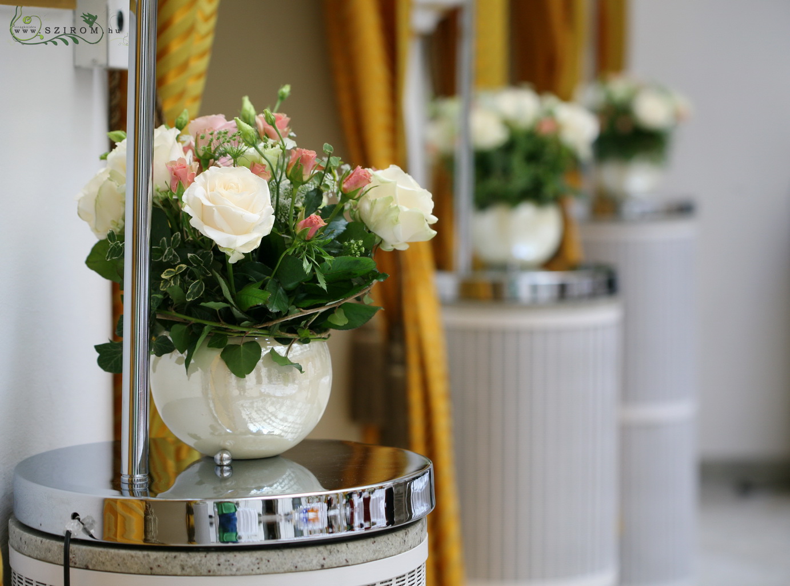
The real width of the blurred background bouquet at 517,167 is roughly 0.9 feet.
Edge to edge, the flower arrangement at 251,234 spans 1.0 feet.
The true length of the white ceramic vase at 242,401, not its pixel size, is 0.5 feet.
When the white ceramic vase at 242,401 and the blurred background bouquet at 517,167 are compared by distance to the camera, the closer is the white ceramic vase.
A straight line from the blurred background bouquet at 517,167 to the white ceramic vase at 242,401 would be 3.3 feet long.
